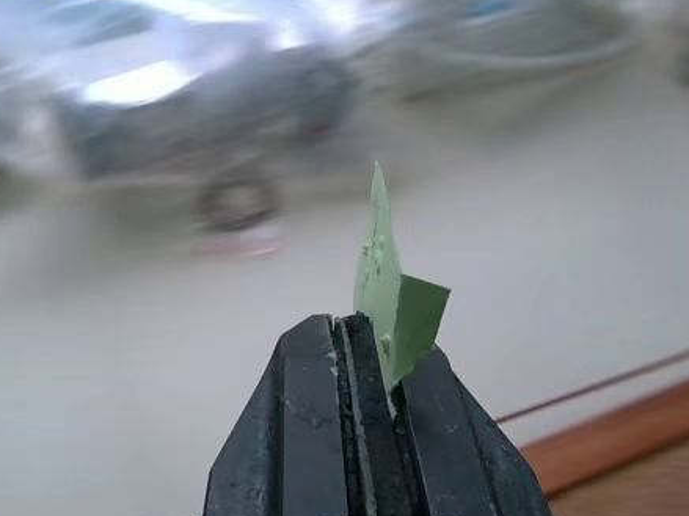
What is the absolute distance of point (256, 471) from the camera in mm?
64

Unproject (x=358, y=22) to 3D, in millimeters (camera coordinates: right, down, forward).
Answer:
(6, -110, 297)

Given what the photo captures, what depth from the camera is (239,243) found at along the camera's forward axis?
0.288m

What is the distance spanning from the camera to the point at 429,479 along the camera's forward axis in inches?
2.44

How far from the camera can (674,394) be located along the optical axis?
0.231 m

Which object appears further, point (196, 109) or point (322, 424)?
point (196, 109)

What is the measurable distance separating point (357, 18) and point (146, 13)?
10.0 cm

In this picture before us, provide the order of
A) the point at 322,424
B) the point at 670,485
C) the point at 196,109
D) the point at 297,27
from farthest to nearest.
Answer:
1. the point at 297,27
2. the point at 196,109
3. the point at 670,485
4. the point at 322,424

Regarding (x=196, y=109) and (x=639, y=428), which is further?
(x=196, y=109)

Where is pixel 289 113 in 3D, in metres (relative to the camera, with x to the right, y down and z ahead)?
(-0.025, -0.066, 0.285)

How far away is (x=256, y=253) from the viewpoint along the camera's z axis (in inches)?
11.20

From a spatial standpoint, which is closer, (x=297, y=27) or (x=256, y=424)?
(x=256, y=424)

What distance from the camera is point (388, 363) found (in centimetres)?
7.6

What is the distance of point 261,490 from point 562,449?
180 mm

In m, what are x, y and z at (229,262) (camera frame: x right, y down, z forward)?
(-0.053, 0.002, 0.281)

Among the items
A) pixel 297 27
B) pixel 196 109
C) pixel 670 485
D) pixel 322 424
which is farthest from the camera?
pixel 297 27

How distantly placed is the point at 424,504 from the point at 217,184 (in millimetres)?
231

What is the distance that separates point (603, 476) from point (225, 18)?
0.250 meters

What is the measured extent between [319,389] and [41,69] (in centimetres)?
24.4

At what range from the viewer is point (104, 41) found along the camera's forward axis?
274mm

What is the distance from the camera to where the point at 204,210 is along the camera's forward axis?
0.296 meters

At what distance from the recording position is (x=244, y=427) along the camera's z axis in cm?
7.0
